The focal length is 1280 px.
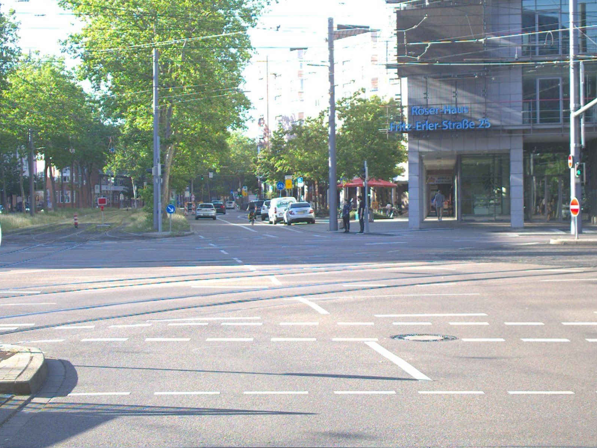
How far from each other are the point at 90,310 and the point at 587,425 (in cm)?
1126

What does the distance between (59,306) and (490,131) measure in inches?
1829

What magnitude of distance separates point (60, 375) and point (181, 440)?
350cm

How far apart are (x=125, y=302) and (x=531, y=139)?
45224mm

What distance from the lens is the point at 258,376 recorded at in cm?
1142

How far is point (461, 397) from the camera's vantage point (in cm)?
1013

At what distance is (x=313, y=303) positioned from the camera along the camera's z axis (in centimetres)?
1933

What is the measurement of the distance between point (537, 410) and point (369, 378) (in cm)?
212

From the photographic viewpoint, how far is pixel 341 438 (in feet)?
27.3

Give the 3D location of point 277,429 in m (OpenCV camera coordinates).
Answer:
(-0.14, 1.38, 8.68)

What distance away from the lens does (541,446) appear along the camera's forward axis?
8.19 metres

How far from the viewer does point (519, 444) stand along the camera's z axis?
26.9 ft

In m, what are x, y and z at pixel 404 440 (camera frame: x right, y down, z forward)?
(0.69, 1.39, 8.31)

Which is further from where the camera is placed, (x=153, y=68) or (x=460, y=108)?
(x=153, y=68)

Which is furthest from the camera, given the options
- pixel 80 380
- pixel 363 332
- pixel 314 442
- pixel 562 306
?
pixel 562 306

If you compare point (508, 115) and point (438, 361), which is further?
point (508, 115)

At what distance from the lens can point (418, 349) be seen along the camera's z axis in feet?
44.1

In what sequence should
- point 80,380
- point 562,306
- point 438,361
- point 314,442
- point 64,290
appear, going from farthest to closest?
point 64,290 > point 562,306 > point 438,361 > point 80,380 > point 314,442

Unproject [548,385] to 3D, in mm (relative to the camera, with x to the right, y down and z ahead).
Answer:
(2123, 1356, 10897)

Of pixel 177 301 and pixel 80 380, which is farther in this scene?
pixel 177 301

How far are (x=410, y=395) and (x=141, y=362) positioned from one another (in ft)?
10.6

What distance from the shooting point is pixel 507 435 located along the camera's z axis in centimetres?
844

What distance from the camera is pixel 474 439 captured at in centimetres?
837
